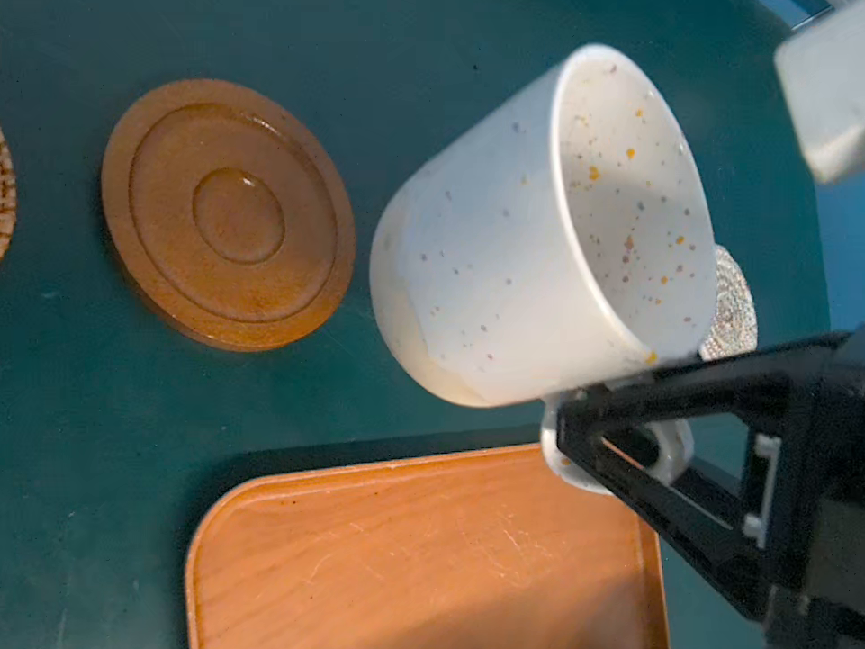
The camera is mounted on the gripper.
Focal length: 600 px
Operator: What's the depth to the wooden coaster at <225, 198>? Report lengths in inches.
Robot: 10.0 inches
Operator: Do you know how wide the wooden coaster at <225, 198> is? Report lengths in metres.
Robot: 0.103 metres
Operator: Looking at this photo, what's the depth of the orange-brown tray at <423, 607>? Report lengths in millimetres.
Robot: 303 millimetres
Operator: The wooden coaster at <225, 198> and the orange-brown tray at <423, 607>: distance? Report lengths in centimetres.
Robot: 20.0 centimetres
